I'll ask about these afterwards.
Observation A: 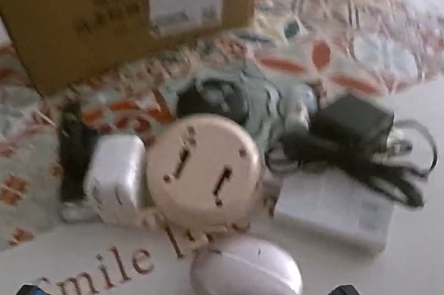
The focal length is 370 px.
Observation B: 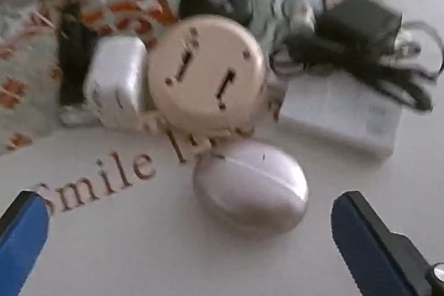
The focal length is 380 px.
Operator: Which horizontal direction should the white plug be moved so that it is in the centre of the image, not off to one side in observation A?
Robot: right
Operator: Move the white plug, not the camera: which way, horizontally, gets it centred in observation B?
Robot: right
